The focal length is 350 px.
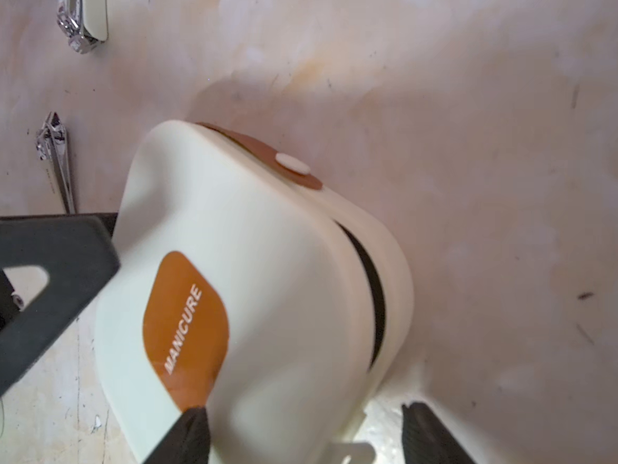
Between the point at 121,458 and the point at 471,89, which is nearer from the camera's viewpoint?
the point at 471,89

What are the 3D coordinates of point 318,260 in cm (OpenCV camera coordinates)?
(0.2, 0.6, 8.3)

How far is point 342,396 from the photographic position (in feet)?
0.26

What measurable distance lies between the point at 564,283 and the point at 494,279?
0.01 meters

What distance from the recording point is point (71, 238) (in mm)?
95

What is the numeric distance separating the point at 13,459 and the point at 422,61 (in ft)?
1.20

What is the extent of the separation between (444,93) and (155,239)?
9.9 centimetres

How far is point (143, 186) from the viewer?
0.12 meters

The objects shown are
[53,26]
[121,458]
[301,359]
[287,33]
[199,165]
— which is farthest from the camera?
[53,26]

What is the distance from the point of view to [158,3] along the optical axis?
161mm

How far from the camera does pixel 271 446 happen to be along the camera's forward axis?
0.09 metres

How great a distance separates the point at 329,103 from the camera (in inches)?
4.71

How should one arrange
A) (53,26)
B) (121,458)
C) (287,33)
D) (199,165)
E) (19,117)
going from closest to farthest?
(199,165) → (287,33) → (121,458) → (53,26) → (19,117)

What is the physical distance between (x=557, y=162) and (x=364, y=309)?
59mm

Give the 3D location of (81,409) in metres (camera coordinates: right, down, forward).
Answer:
(-0.137, 0.100, 0.208)

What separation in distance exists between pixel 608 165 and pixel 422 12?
6.1 cm

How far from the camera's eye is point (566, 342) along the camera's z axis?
90 millimetres

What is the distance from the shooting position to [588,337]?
0.09 m

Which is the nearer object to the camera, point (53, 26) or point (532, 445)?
point (532, 445)

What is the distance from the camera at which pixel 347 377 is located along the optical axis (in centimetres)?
8.0

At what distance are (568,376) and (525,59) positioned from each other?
7.5 cm

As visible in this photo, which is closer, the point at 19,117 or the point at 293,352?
the point at 293,352

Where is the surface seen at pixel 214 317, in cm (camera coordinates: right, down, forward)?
(-2.7, 2.3, 10.1)
